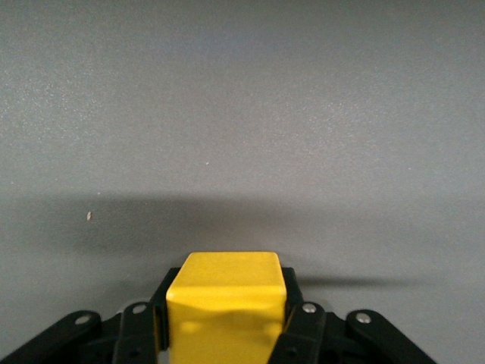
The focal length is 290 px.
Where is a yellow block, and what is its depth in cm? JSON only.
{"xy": [226, 297], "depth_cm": 11.6}
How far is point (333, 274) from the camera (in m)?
0.165
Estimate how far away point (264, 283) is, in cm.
12.1
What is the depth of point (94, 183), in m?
0.161
